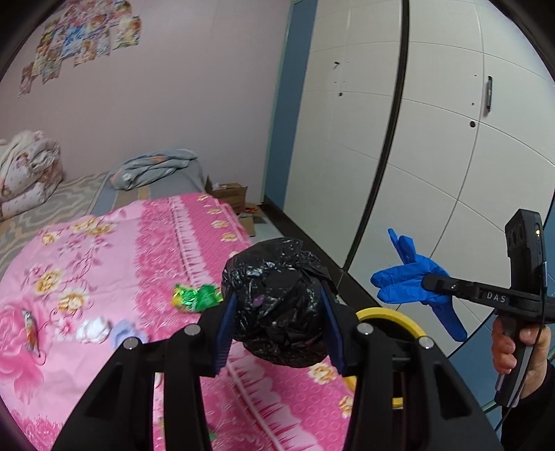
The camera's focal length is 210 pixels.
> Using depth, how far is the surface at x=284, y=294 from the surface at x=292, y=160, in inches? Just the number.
58.6
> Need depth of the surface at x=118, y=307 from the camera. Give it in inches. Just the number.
12.8
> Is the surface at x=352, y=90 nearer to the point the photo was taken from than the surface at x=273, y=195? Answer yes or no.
Yes.
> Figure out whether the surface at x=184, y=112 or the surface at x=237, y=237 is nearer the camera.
surface at x=237, y=237
